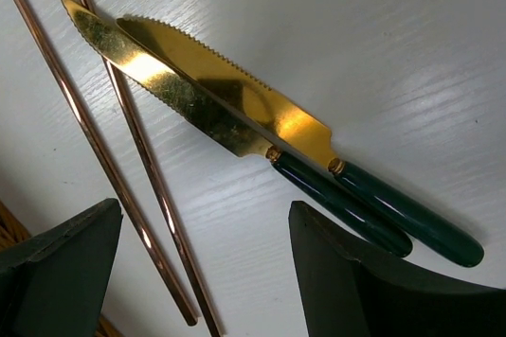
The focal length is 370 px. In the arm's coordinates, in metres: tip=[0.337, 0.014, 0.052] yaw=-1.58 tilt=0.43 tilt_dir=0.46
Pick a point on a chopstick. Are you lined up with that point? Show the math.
Chopstick: pixel (73, 98)
Going straight down, the gripper lands at: (223, 162)
Offset right in the picture ~ -0.074 m
Offset up in the picture ~ 0.029 m
Picture right, in the arm's axes = (cos(yaw), sin(yaw)) = (cos(-1.58), sin(-1.58)) = (-0.009, -1.000)
Picture up, in the arm's axes = (-sin(yaw), cos(yaw)) = (1.000, -0.009)
Move = offset right * picture right + offset up * picture up = -0.074 * (-0.009, -1.000) + 0.029 * (1.000, -0.009) = (0.030, 0.074) m
New position = tip + move = (0.337, 0.014) + (0.030, 0.074) = (0.367, 0.088) m
Distance to move = sqrt(0.030**2 + 0.074**2) = 0.080 m
Lined up (within 0.02 m)? 0.080 >= 0.02, so no
